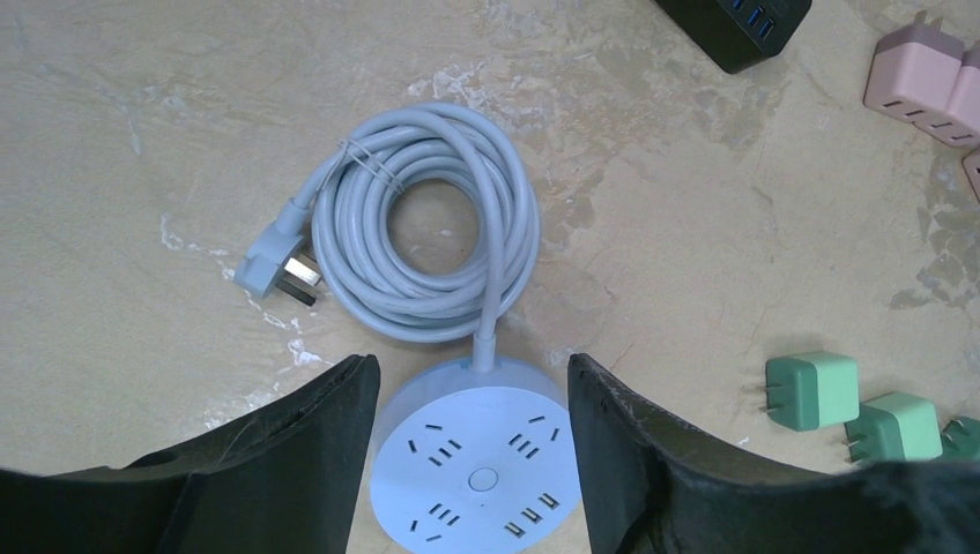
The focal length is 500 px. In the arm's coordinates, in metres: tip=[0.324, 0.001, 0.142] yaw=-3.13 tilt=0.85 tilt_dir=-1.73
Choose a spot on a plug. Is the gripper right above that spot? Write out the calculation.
Plug: pixel (740, 29)
Going straight down, the gripper lands at: (441, 332)
Error right in the picture ≈ 0.161 m
Error up in the picture ≈ 0.162 m
Picture right, in the arm's axes = (cos(yaw), sin(yaw)) = (cos(-3.13), sin(-3.13)) = (-1.000, -0.012)
Picture up, in the arm's axes = (-sin(yaw), cos(yaw)) = (0.012, -1.000)
Move = error right * picture right + error up * picture up = 0.161 * (-1.000, -0.012) + 0.162 * (0.012, -1.000) = (-0.159, -0.164) m
Target = tip + move = (0.324, 0.001) + (-0.159, -0.164) = (0.165, -0.163) m
Length of the move = sqrt((-0.159)^2 + (-0.164)^2) = 0.228 m
Lined up (within 0.02 m)? 0.228 >= 0.02, so no
